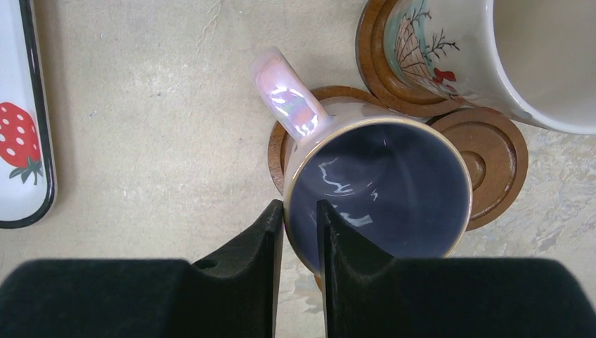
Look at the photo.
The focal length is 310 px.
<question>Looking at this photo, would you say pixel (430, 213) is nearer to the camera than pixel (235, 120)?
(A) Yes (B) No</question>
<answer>A</answer>
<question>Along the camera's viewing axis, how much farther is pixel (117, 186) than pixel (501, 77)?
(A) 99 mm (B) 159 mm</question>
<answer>B</answer>
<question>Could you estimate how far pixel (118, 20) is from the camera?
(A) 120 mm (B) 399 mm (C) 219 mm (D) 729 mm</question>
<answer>C</answer>
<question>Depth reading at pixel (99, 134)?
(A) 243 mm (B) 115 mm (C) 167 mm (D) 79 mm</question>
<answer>A</answer>
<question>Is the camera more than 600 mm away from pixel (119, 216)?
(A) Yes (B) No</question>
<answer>B</answer>
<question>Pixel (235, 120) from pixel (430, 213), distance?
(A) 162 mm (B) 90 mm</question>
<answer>A</answer>
